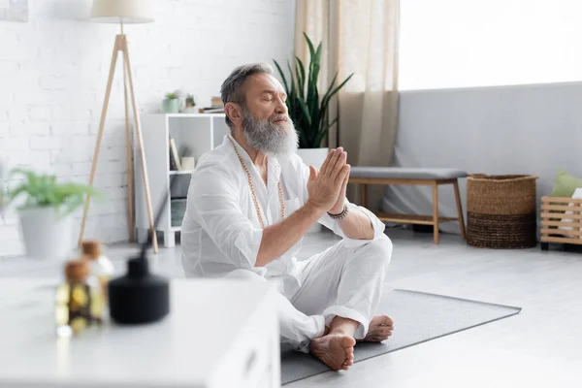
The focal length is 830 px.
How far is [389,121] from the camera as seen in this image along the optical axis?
5605 millimetres

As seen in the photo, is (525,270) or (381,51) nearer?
(525,270)

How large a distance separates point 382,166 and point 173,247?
1.60 m

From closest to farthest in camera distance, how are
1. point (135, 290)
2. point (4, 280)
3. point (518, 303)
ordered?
point (135, 290) → point (4, 280) → point (518, 303)

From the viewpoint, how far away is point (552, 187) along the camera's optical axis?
16.0 feet

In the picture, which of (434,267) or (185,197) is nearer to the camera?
(434,267)

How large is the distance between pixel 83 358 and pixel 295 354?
1544 millimetres

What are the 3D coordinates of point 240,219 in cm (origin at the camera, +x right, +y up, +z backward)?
(-13, -7, -216)

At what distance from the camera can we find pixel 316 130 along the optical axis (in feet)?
17.8

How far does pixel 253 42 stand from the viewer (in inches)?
226

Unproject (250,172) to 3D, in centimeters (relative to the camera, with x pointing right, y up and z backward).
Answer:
(-12, 7, -248)

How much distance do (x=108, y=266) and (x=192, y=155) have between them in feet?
13.2

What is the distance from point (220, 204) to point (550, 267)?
2358 mm

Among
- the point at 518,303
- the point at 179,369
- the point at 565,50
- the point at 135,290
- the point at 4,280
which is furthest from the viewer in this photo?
the point at 565,50

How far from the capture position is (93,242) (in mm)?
1236

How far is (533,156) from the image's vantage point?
4941 millimetres

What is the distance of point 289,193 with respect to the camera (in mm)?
2557

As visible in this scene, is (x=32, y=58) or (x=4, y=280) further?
(x=32, y=58)

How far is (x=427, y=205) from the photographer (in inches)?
216

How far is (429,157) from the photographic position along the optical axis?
5488 millimetres

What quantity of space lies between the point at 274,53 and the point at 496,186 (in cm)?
200

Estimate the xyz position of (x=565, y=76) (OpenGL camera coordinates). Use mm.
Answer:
(1584, 681, -4781)

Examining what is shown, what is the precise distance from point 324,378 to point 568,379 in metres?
0.67
